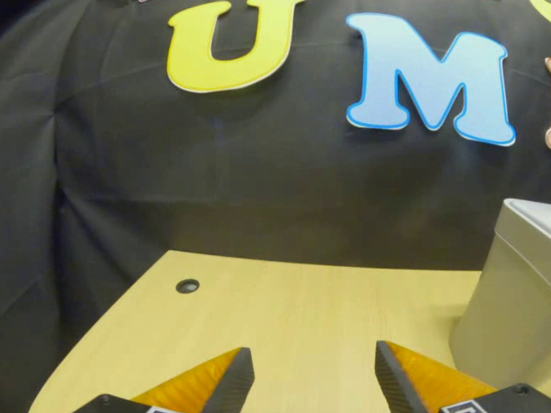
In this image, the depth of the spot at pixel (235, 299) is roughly 52.9 cm.
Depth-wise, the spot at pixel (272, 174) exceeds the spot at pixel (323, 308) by 7.5 cm.
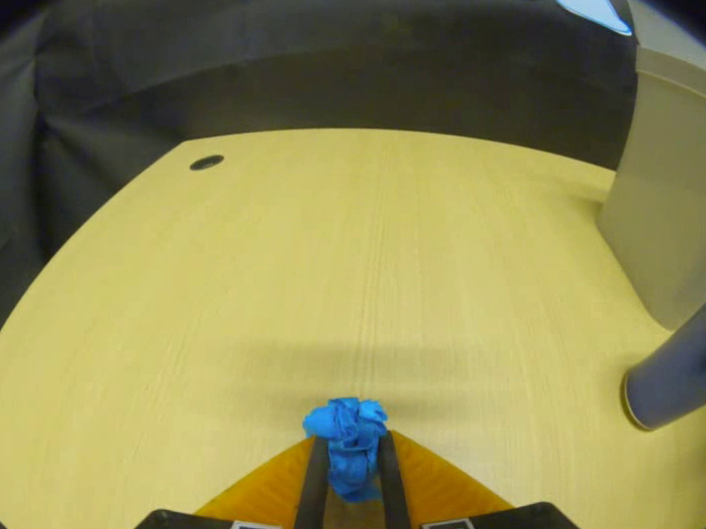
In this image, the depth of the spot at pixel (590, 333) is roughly 20.7 cm.
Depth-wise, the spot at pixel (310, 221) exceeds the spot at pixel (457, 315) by 9.3 cm.
